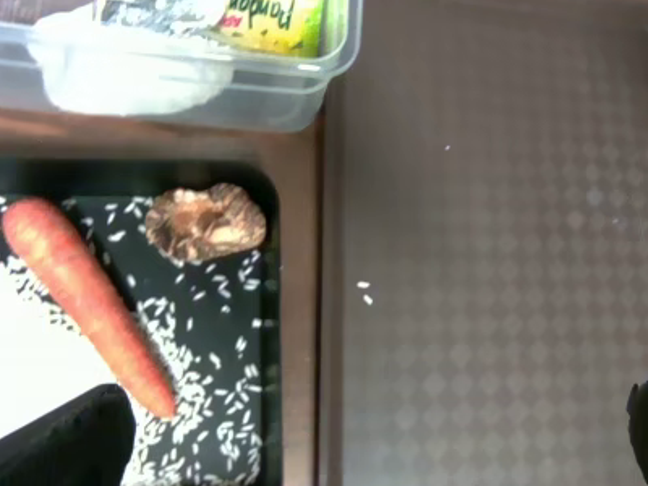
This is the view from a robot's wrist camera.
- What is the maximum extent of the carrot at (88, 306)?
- The actual length of the carrot at (88, 306) is close to 13.1 centimetres.
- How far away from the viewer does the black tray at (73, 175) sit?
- The range from the camera to the black tray at (73, 175) is 28.5 centimetres.
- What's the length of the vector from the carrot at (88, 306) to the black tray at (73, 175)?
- The real-world distance between the carrot at (88, 306) and the black tray at (73, 175) is approximately 7.3 centimetres.
